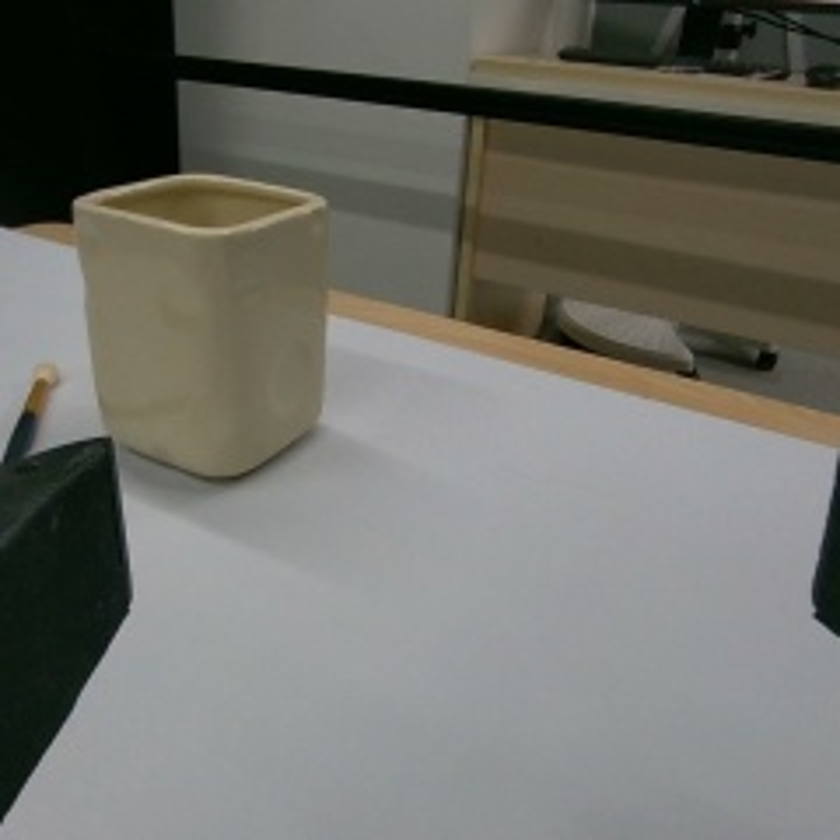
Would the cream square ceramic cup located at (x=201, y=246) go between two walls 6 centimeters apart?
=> No.
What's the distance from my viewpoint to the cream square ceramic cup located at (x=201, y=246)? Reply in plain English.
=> The z-distance from the camera to the cream square ceramic cup located at (x=201, y=246) is 26.3 centimeters.
